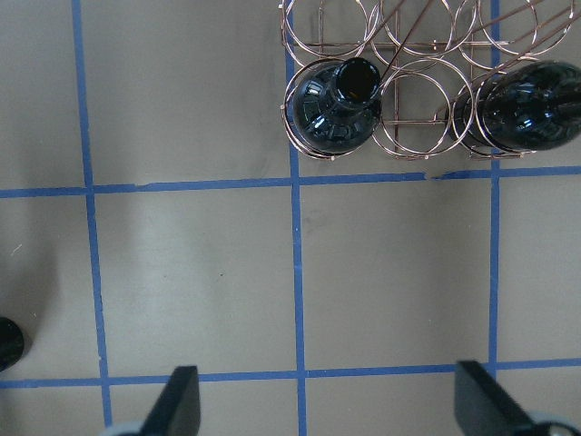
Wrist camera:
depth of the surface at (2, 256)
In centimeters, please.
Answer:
approx. 50.6 centimeters
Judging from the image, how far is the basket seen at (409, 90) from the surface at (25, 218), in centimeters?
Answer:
approx. 47.9 centimeters
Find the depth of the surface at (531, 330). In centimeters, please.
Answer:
approx. 51.6 centimeters
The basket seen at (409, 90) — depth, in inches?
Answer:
approx. 19.1 inches
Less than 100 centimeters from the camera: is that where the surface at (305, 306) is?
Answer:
yes
